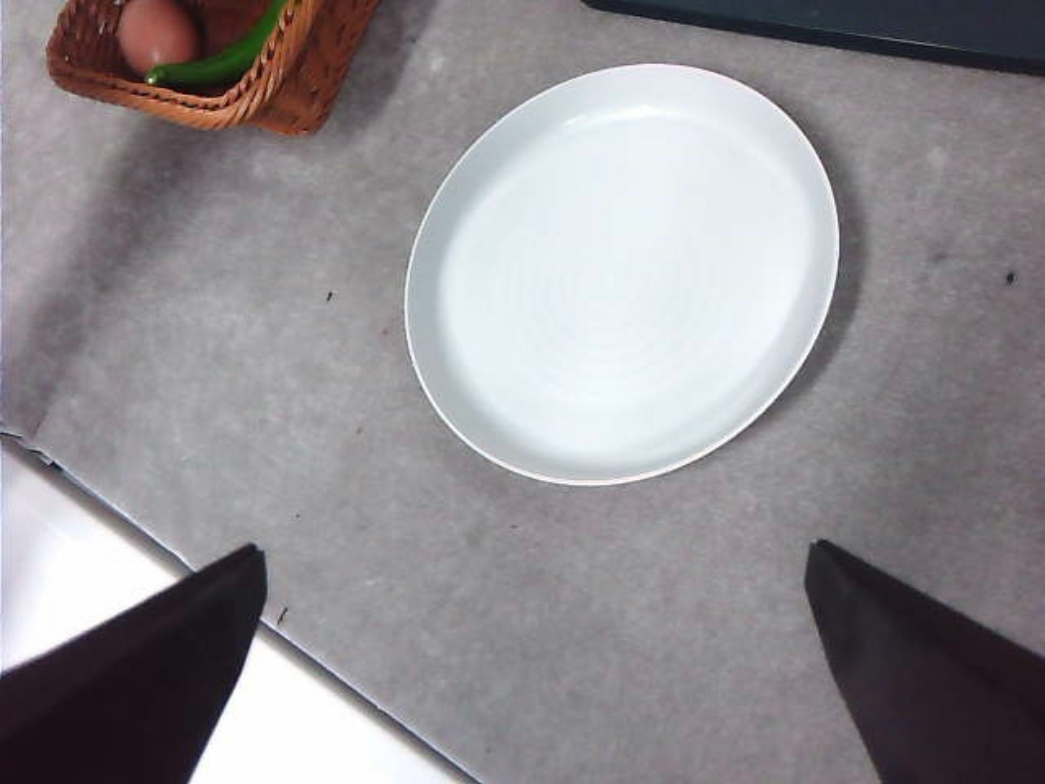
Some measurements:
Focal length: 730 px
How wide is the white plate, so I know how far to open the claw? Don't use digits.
Eighteen centimetres.
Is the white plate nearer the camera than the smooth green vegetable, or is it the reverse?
The white plate.
